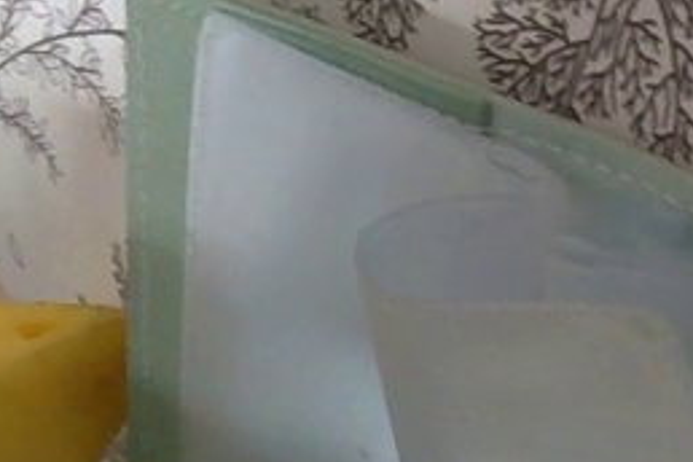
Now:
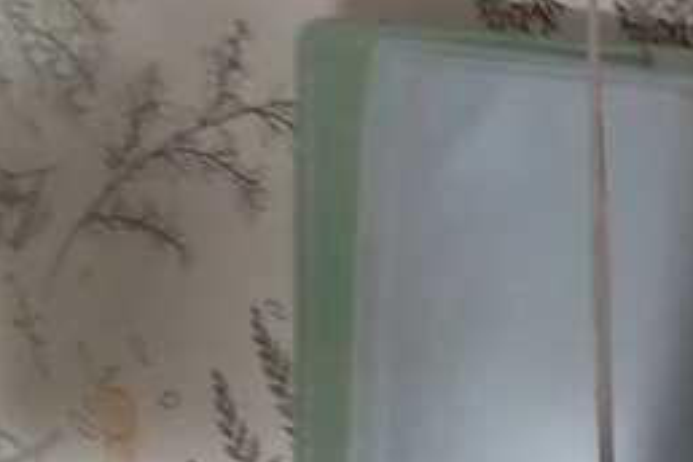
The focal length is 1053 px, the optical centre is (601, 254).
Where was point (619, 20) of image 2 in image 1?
[477, 43]
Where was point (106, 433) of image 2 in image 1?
out of view
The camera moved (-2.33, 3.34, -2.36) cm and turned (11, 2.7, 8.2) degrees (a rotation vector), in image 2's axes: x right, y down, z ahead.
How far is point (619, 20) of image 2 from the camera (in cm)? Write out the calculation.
Same point in image 1: (477, 43)
Lens distortion: small
Corrected for the turn = (477, 43) rotated by (-11, -2.7, -8.2) degrees = (415, 270)
Parallax in y = 270 - 20 = 250 px
Pixels from centre = 270 - 254 = 16 px
Depth = (focal length * move down - pixels from centre * move ahead) / parallax = (1053 * 3.34 - 16 * (-2.36)) / 250 = (3517.02 - (-37.76)) / 250 = 3554.78 / 250 = 14.2 cm
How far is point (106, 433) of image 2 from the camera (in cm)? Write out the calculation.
Same point in image 1: out of view, so can't triangulate
Depth ~ 22.0 cm
